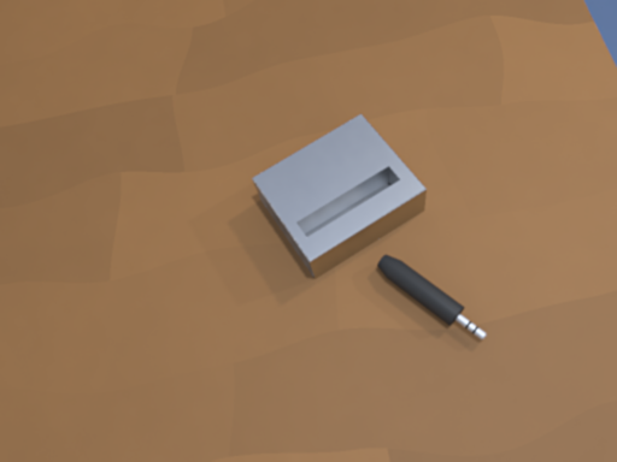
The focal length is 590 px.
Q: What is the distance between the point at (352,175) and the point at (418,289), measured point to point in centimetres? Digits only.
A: 6
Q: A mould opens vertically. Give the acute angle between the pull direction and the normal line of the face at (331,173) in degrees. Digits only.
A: 0
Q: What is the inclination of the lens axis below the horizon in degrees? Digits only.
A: 63
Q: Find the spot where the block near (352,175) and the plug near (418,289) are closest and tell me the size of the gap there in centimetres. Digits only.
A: 1
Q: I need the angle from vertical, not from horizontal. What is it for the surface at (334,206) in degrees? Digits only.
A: 2
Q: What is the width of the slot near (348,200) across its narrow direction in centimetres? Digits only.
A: 1
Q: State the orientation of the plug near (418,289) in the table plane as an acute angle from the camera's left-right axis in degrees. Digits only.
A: 42
